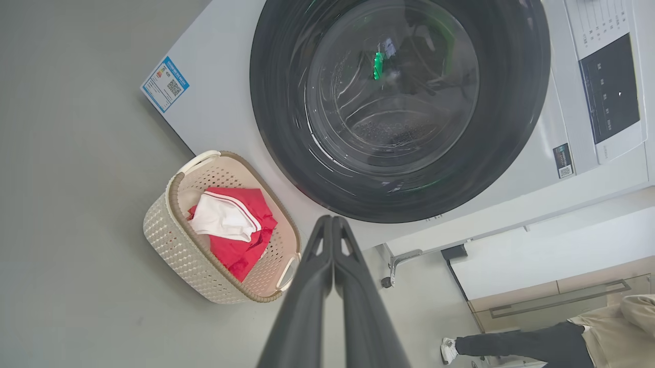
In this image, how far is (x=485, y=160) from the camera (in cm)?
41.8

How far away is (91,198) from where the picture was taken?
396mm

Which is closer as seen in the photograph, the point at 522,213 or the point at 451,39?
the point at 451,39

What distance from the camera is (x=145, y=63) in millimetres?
566

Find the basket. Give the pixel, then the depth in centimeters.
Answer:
(184, 256), 41.5 centimeters

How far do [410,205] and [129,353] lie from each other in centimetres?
53.1

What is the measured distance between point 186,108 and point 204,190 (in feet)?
0.58

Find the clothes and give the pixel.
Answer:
[230, 225]

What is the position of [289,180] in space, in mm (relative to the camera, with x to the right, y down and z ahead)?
(-82, -31, 527)

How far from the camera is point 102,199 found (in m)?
0.41

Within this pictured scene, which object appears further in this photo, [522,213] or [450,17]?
[522,213]

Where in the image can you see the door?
(511, 102)

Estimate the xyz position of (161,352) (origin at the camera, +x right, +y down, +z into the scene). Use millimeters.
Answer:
(-295, 278, 426)

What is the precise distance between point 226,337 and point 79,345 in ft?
0.92

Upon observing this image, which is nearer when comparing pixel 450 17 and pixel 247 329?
pixel 450 17

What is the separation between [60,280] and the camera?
333 millimetres

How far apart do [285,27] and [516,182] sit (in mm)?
497

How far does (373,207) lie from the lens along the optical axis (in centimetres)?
48.9

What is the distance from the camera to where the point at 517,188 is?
471mm

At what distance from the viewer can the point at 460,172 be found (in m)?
0.44
